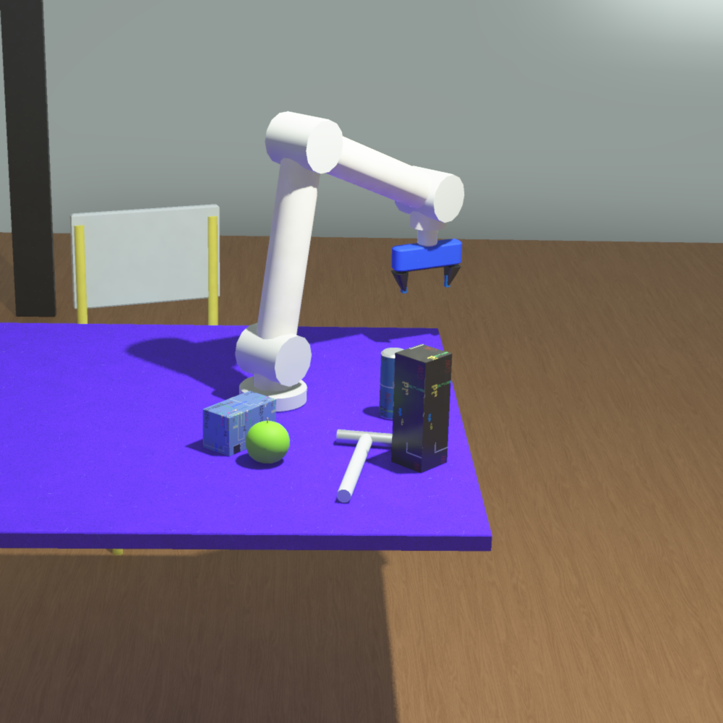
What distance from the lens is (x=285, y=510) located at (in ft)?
8.637

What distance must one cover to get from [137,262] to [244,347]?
4.607 feet

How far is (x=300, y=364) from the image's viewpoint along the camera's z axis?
3061 mm

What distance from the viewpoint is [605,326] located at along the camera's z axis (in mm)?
6202

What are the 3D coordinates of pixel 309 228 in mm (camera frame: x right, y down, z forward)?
(-101, -256, 3010)

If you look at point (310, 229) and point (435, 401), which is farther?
point (310, 229)

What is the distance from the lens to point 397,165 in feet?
10.414

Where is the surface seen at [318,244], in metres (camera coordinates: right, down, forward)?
(-0.200, -0.543, 7.247)

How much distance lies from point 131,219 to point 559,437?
162.7 centimetres

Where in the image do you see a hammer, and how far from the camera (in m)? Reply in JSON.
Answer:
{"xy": [358, 456], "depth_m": 2.792}

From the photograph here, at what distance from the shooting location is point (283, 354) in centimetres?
301.8

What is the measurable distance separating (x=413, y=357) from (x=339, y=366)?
585 millimetres

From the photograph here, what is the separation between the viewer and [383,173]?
313.4 centimetres

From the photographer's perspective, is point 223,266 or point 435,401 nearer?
point 435,401

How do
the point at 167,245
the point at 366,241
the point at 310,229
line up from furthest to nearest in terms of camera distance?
the point at 366,241 → the point at 167,245 → the point at 310,229

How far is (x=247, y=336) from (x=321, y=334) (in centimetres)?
46.7

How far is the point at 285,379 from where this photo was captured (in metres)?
3.039

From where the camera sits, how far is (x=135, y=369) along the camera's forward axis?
326.2cm
